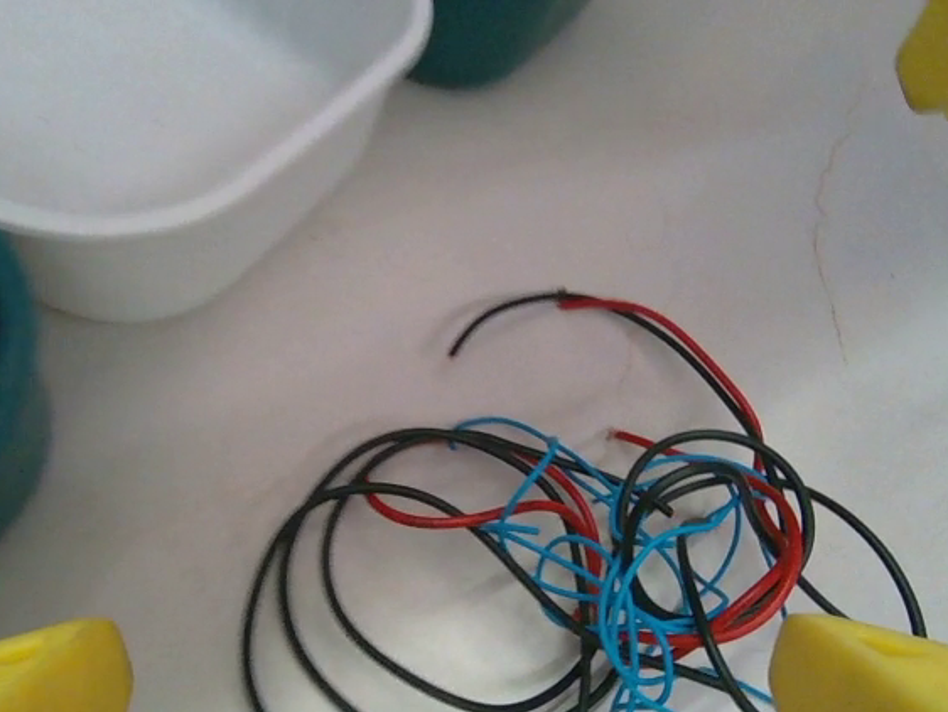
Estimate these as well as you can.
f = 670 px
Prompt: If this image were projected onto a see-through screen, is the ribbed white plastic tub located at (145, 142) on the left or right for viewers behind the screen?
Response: right

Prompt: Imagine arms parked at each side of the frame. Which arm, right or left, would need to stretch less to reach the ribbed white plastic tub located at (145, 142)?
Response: left

